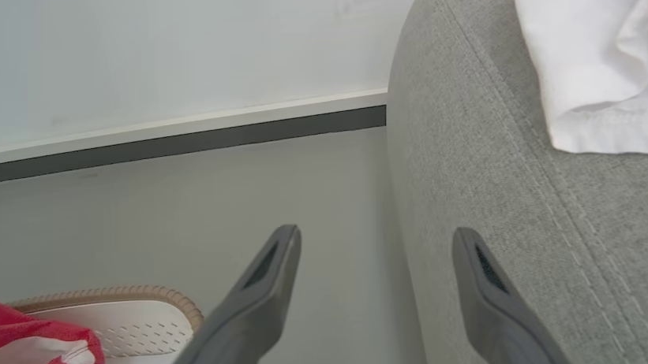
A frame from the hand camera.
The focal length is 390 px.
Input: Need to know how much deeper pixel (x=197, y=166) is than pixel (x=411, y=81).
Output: Around 0.436 m.
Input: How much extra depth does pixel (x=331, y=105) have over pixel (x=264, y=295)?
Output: Around 0.554 m.
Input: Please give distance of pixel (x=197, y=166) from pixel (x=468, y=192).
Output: Around 0.591 m.
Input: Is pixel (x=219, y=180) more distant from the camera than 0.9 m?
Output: No.
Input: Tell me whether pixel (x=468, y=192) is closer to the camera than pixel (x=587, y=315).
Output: No.
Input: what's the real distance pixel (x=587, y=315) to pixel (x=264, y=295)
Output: Around 0.091 m.
